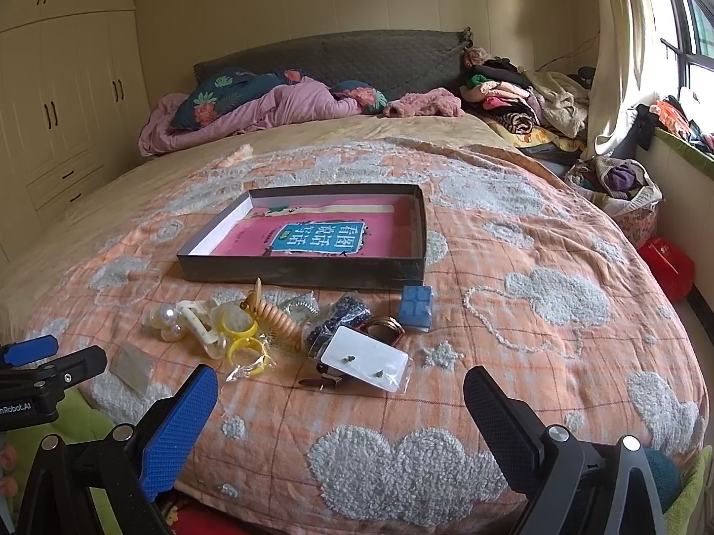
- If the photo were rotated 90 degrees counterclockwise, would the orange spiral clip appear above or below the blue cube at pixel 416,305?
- Below
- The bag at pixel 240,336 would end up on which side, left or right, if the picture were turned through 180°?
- Right
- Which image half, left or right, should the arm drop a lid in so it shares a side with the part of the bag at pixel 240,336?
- Left
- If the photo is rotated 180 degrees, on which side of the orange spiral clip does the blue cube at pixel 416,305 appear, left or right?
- Left
